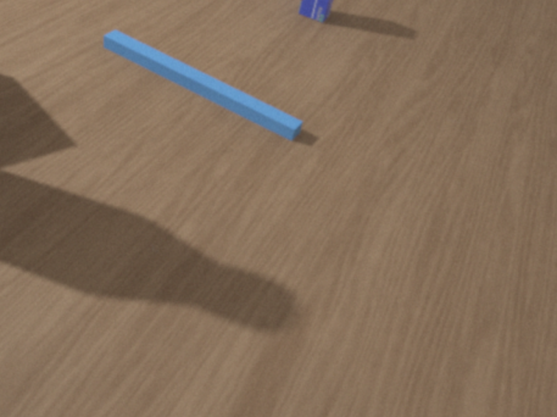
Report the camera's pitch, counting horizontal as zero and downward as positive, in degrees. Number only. 42
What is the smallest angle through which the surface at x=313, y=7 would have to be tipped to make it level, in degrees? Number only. 90
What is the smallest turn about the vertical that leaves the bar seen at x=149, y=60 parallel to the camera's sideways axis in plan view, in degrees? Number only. 29
